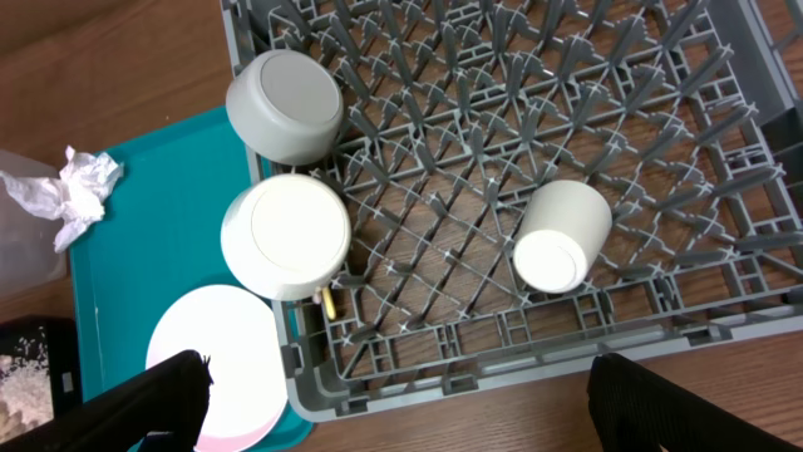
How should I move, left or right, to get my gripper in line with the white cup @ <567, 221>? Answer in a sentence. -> The lateral correction needed for the white cup @ <567, 221> is to the right.
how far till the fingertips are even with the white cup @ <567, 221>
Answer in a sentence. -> Along the gripper's pointing direction, the white cup @ <567, 221> lies ahead of the fingertips by 8.6 inches.
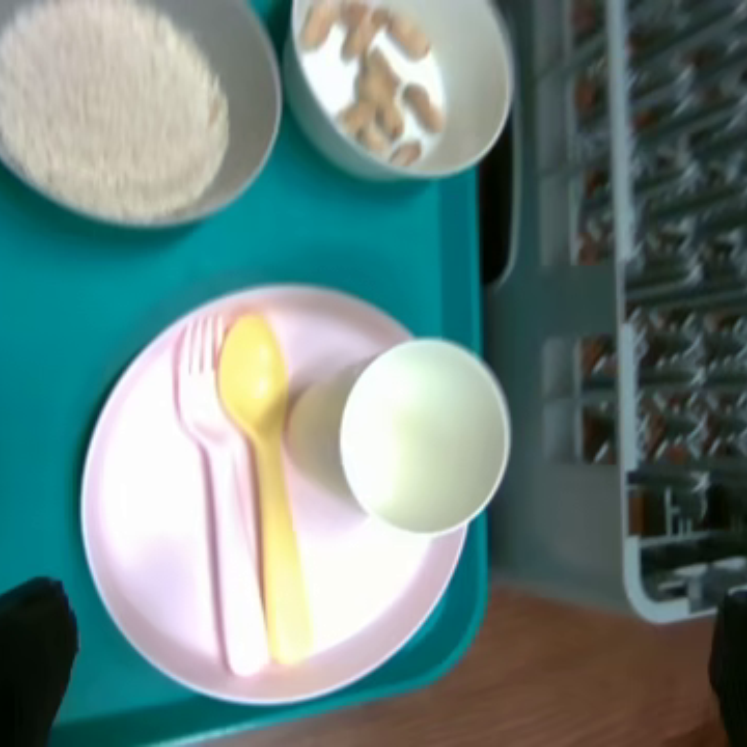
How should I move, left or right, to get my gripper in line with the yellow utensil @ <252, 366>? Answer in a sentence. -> The lateral correction needed for the yellow utensil is to the left.
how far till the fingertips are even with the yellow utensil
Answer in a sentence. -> Along the gripper's pointing direction, the yellow utensil lies ahead of the fingertips by 8.2 inches.
